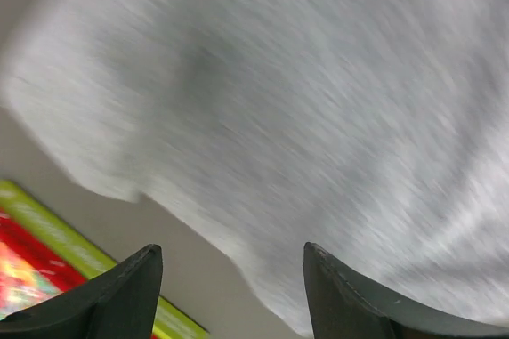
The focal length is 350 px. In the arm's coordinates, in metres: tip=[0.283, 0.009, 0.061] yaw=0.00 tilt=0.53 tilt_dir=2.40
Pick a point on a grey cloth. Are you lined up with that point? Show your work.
Grey cloth: pixel (337, 122)
Going straight down, the gripper lands at: (266, 203)
Gap right in the image ≈ 0.031 m
Gap up in the image ≈ 0.047 m
Image right, in the arm's axes = (cos(yaw), sin(yaw)) = (cos(0.00), sin(0.00)) = (1.000, 0.000)
Image up, in the arm's axes = (-sin(yaw), cos(yaw)) = (0.000, 1.000)
Move = gap right × image right + gap up × image up = 0.031 × (1.000, 0.000) + 0.047 × (0.000, 1.000) = (0.031, 0.047) m
Goal = tip + move = (0.283, 0.009) + (0.031, 0.047) = (0.314, 0.056) m
Distance to move = √(0.031² + 0.047²) = 0.056 m
Lined up (within 0.02 m)? 0.056 ≥ 0.02, so no
